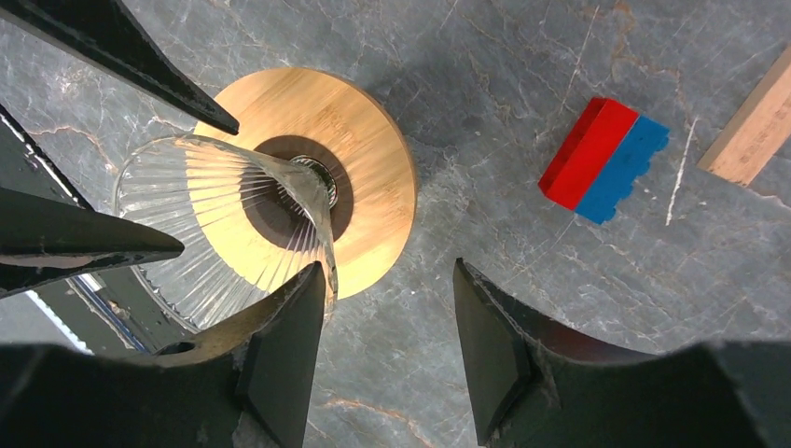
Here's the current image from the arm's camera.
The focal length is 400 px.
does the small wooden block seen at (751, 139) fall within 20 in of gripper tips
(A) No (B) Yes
(B) Yes
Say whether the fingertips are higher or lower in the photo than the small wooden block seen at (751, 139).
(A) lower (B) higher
(A) lower
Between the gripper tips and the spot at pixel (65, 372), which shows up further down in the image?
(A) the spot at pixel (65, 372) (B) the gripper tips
(A) the spot at pixel (65, 372)
